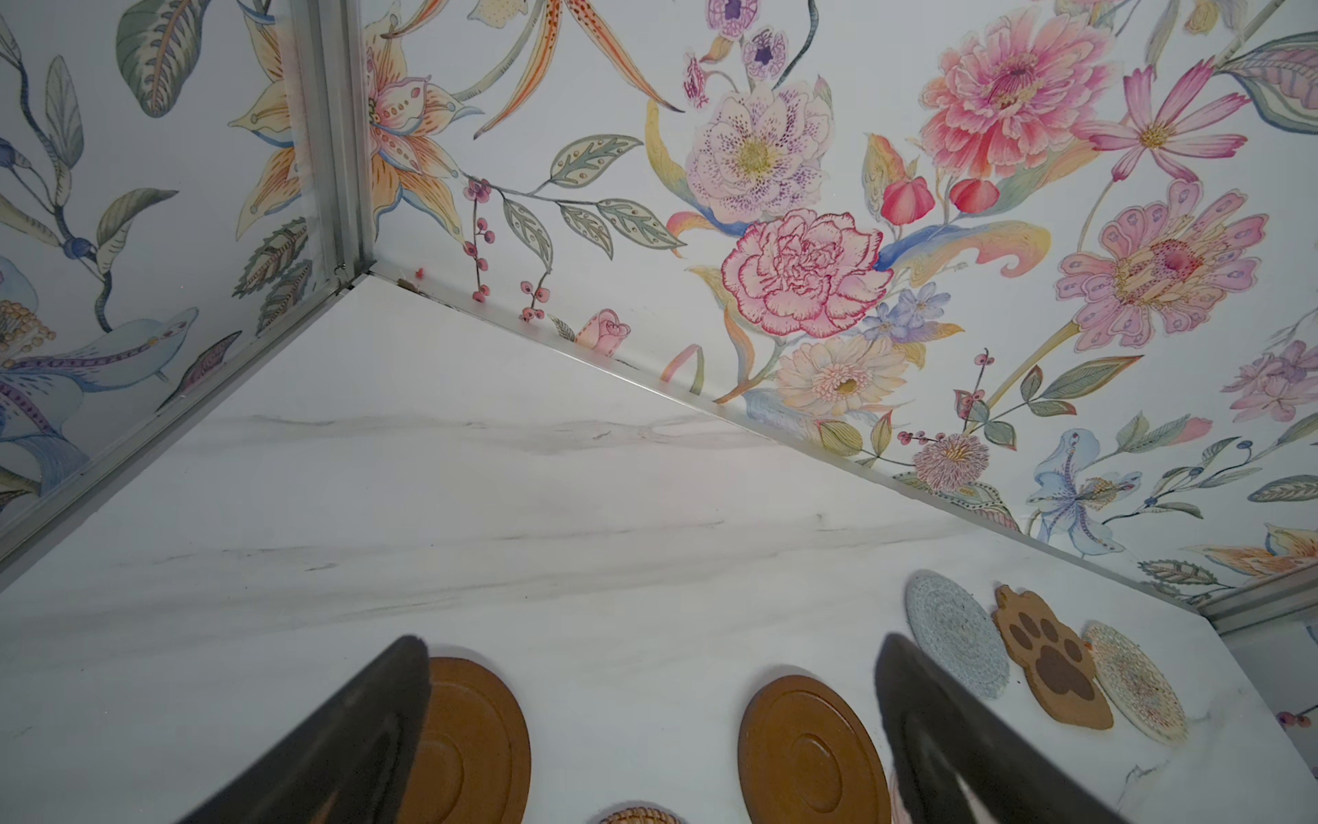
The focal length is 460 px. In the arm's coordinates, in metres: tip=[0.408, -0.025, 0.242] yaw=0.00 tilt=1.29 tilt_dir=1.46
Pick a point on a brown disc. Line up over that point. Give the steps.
Brown disc: at (807, 759)
Going straight down, the gripper lands at: (497, 821)
Gap right in the image ≈ 0.199 m
Gap up in the image ≈ 0.034 m
Image right, in the arm's axes = (cos(yaw), sin(yaw)) = (cos(0.00), sin(0.00)) = (1.000, 0.000)
Image up, in the arm's axes = (-sin(yaw), cos(yaw)) = (0.000, 1.000)
Move = gap right * image right + gap up * image up = 0.199 * (1.000, 0.000) + 0.034 * (0.000, 1.000) = (0.199, 0.034) m
Target = tip + move = (0.408, -0.025) + (0.199, 0.034) = (0.607, 0.009) m
Distance to move = sqrt(0.199^2 + 0.034^2) = 0.202 m
Lined up before the move (within 0.02 m)? 0.202 >= 0.02, so no
